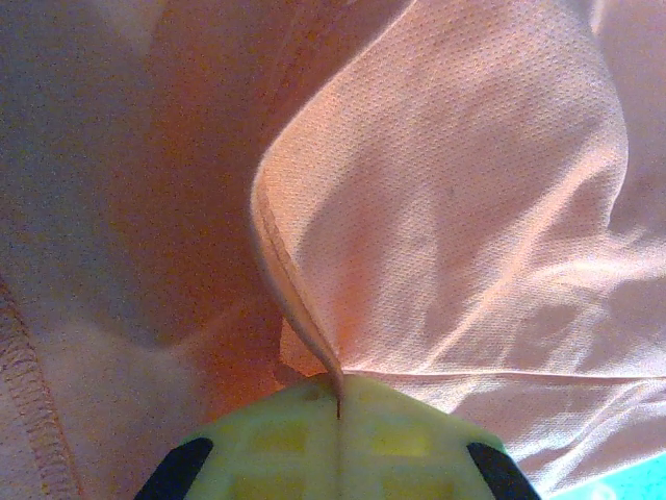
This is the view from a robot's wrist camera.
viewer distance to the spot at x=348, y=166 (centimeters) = 10.7
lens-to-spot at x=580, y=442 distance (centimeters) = 18.5
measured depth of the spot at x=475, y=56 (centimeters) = 9.9
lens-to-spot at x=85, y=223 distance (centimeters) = 9.2
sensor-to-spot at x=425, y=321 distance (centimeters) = 12.3
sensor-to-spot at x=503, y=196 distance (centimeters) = 11.6
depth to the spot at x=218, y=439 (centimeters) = 6.4
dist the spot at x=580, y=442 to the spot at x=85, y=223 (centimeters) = 21.7
